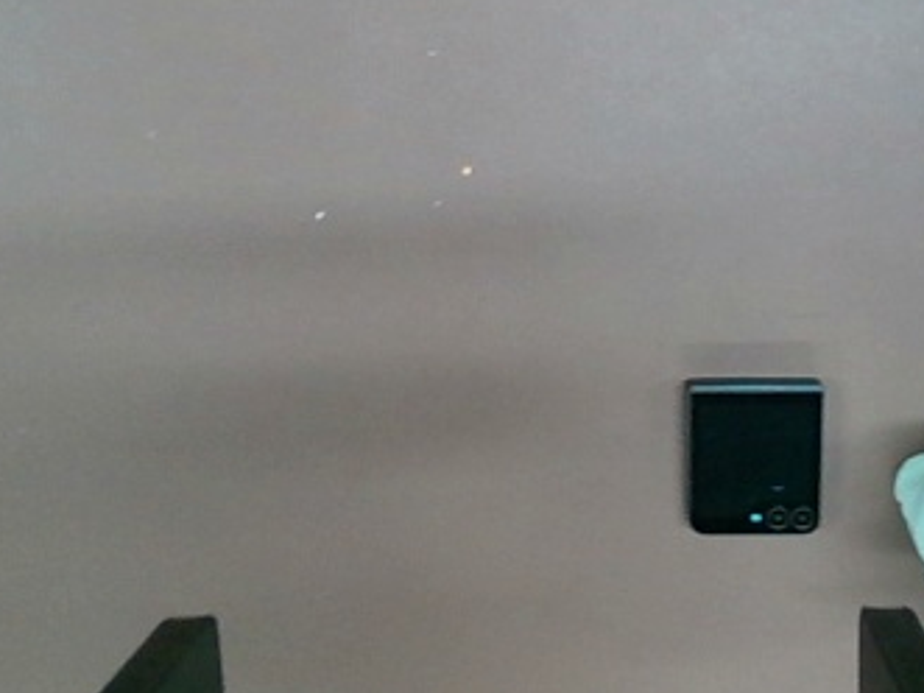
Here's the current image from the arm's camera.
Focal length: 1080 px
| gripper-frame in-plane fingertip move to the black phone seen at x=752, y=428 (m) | right: 0.09 / down: 0.09 |
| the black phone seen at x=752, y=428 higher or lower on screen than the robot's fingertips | higher |
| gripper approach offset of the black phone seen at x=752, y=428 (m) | 0.40 |
